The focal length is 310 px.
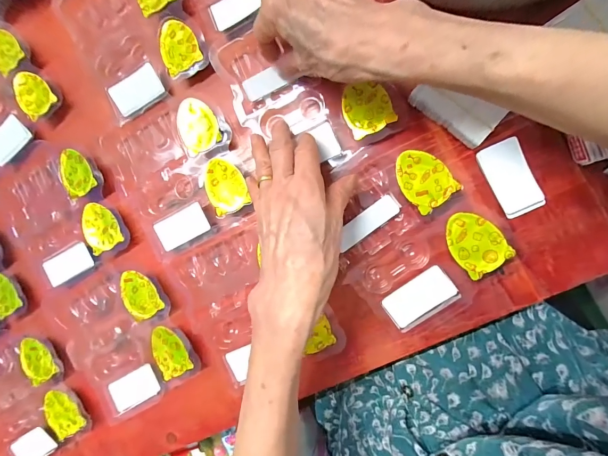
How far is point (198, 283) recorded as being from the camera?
319 millimetres

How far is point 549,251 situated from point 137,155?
1.314ft

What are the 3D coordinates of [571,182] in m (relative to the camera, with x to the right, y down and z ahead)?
(0.216, -0.037, 0.254)

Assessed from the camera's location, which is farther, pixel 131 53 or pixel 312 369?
pixel 131 53

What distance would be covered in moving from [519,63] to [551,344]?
25.3 centimetres

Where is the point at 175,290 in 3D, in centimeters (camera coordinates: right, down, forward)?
(-12.9, 6.3, 31.8)

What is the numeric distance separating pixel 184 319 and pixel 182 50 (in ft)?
0.868

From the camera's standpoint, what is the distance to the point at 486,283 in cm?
26.7

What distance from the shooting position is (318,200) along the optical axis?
21.7cm

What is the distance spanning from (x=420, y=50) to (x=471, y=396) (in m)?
0.283

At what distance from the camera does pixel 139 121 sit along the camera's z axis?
1.101ft

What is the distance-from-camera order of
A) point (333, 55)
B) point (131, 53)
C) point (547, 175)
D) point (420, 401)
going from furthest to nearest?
1. point (131, 53)
2. point (420, 401)
3. point (547, 175)
4. point (333, 55)

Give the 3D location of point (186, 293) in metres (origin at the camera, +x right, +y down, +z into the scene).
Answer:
(-0.119, 0.066, 0.318)

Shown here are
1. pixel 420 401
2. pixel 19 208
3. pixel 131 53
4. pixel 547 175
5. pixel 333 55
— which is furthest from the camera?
pixel 19 208

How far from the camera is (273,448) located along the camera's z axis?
0.691 ft

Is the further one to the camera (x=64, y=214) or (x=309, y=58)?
(x=64, y=214)

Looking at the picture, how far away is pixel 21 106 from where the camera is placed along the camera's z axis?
351 millimetres

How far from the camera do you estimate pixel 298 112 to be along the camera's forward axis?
29.4 cm

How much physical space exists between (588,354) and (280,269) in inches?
11.95

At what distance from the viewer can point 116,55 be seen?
13.35 inches

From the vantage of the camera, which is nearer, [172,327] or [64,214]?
[172,327]

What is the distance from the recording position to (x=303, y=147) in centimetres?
24.9

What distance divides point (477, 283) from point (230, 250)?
0.227 meters
